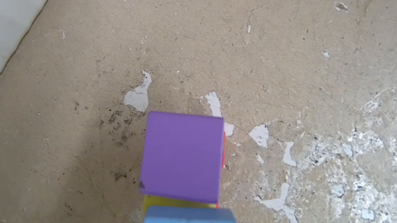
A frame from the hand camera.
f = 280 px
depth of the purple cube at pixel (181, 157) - 0.10 meters
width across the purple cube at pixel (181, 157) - 0.03 meters
